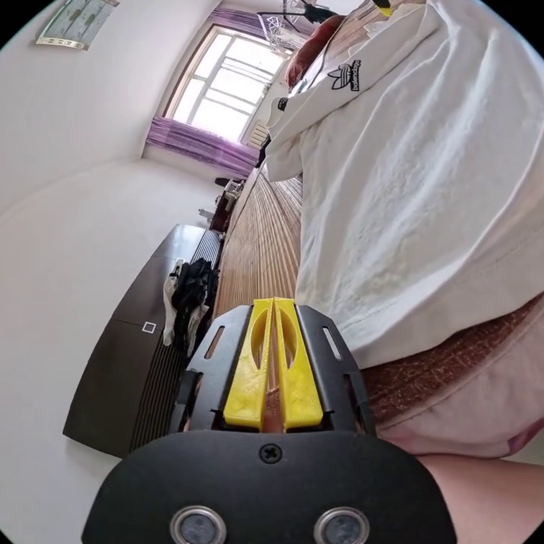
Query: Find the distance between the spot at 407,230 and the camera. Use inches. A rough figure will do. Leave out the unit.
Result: 5
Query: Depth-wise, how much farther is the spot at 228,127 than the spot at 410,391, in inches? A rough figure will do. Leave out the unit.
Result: 137
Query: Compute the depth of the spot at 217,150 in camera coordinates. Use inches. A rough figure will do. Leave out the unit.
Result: 144
